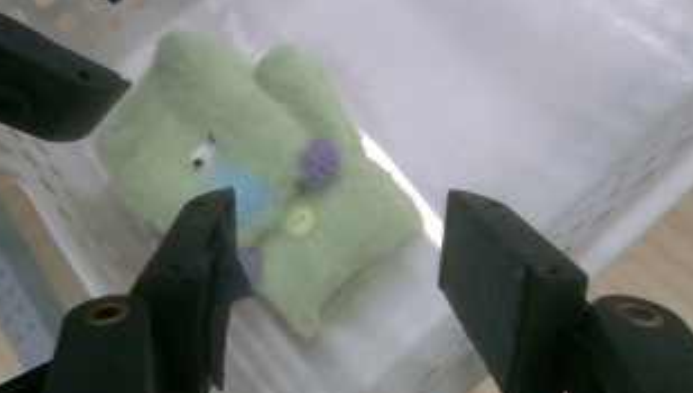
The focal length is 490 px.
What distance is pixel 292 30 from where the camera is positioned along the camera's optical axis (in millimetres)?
237

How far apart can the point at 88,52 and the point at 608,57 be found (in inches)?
9.29

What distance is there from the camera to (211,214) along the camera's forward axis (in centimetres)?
9.0

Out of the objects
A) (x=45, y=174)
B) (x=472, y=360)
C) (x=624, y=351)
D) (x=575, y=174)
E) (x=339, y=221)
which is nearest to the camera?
(x=624, y=351)

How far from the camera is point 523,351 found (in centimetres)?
7.7

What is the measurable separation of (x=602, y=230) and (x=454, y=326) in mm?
78

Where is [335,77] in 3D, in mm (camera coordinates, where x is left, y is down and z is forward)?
(6, -55, 227)

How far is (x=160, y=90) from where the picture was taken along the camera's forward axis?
0.173 meters

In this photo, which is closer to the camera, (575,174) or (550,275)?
(550,275)

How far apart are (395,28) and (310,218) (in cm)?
11.4

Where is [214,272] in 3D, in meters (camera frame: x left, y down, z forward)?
(0.022, 0.013, 0.080)

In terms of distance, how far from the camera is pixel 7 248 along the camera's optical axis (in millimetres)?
127

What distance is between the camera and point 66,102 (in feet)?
0.276

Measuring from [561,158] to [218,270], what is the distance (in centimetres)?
17.1

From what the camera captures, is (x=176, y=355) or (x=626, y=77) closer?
(x=176, y=355)

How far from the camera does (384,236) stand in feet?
0.537

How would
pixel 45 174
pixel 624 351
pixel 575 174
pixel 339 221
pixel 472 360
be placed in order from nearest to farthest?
pixel 624 351
pixel 472 360
pixel 339 221
pixel 45 174
pixel 575 174

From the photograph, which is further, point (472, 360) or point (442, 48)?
point (442, 48)

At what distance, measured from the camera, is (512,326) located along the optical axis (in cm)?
7.8

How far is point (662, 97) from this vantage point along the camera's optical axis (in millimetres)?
216

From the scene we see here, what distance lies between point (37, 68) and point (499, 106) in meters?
0.185

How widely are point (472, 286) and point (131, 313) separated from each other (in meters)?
0.059

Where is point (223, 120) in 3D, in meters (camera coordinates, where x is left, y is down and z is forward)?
(0.043, -0.026, 0.164)
